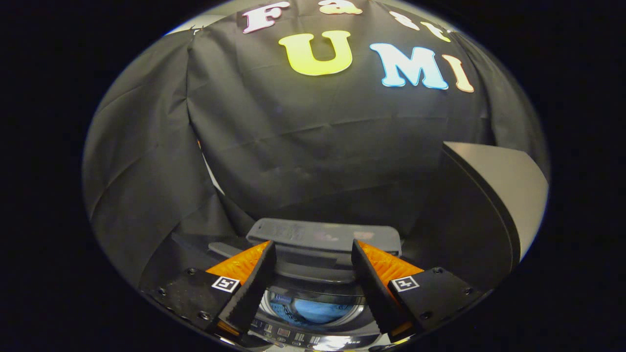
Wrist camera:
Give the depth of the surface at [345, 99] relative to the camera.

Around 600 millimeters

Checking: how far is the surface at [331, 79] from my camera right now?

Around 555 millimeters

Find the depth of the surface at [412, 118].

Around 593 millimeters

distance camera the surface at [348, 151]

Around 714 millimeters

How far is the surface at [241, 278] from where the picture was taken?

Around 75 millimeters

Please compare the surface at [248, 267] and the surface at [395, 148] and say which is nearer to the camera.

The surface at [248, 267]

